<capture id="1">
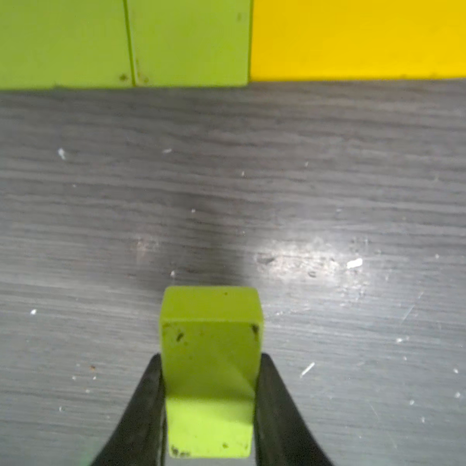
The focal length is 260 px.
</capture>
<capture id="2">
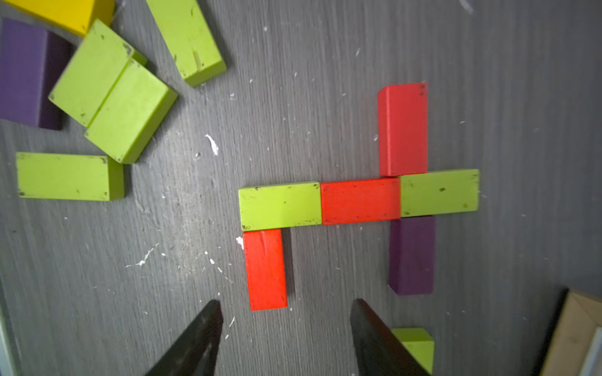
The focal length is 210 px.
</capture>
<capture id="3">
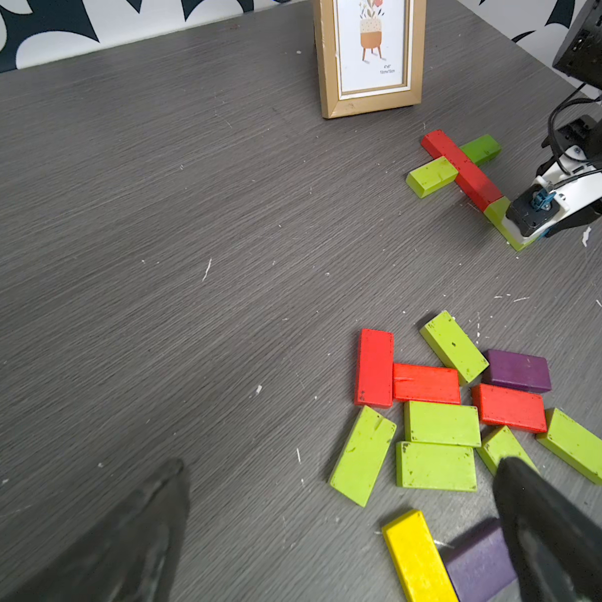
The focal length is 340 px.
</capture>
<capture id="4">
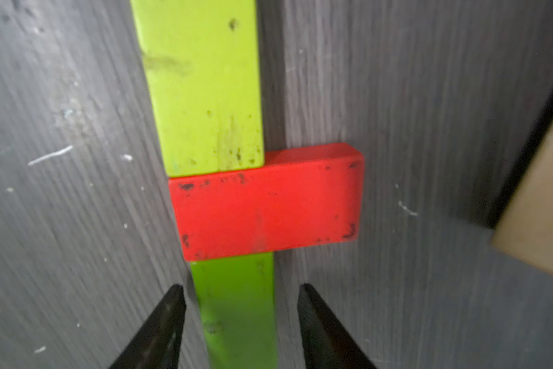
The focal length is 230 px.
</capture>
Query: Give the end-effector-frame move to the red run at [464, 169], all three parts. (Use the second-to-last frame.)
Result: Right 15.7 cm / up 2.4 cm / forward 37.0 cm.
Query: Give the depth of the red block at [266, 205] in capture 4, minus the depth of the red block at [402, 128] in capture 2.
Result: -7.3 cm.
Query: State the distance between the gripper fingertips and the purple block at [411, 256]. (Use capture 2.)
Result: Approximately 11.0 cm.
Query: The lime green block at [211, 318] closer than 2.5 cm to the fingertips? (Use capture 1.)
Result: No.
